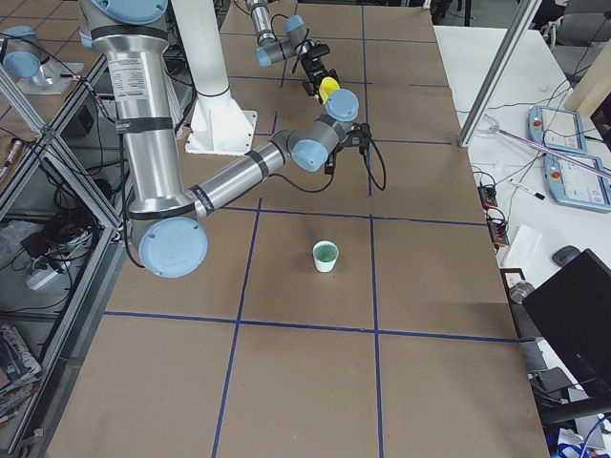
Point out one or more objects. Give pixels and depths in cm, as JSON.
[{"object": "white power strip", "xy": [34, 278], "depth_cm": 186.9}, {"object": "black computer mouse", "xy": [565, 254], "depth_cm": 123.0}, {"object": "black laptop", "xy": [572, 309], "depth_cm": 82.6}, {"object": "white paper sheet", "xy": [522, 252], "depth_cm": 126.2}]
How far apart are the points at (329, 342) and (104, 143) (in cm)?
231.3
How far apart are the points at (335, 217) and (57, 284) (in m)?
1.589
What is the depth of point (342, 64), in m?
1.791
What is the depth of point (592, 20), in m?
2.580
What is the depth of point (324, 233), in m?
1.199
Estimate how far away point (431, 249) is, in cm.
116.5
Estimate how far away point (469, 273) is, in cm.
111.4
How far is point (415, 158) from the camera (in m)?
1.407
